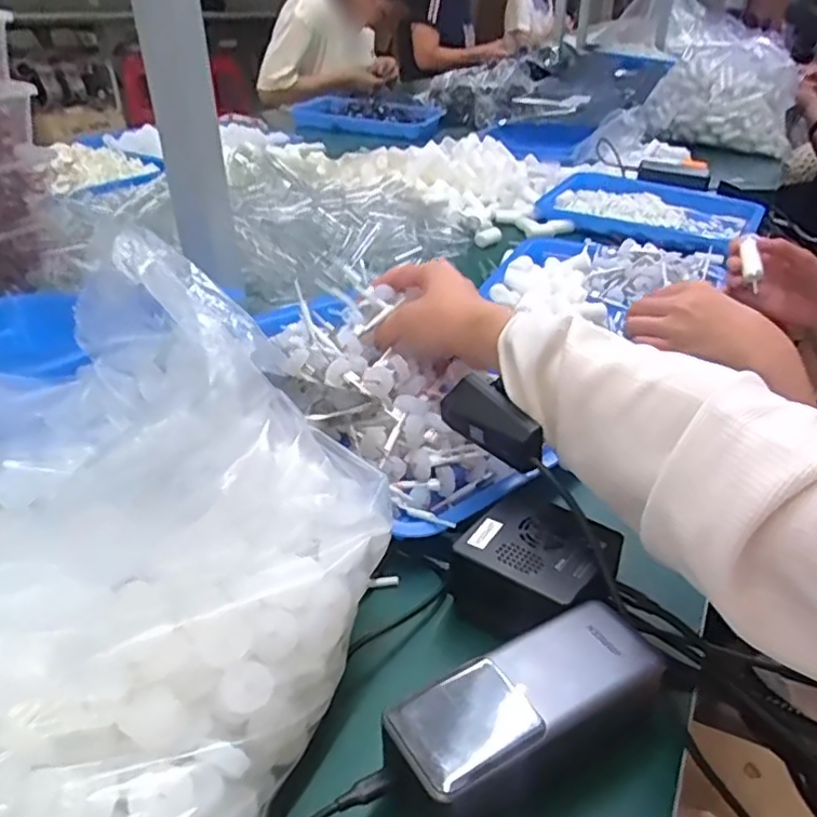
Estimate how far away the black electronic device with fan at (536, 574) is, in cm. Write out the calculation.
Opposite edges: (449, 561), (620, 561)
True size ≈ 10.0 cm
Apparent size = 620 - 449 = 171 px
Focal length ≈ 680 px
Distance = focal length × true size / apparent size = 680 × 10.0 / 171 = 39.8 cm
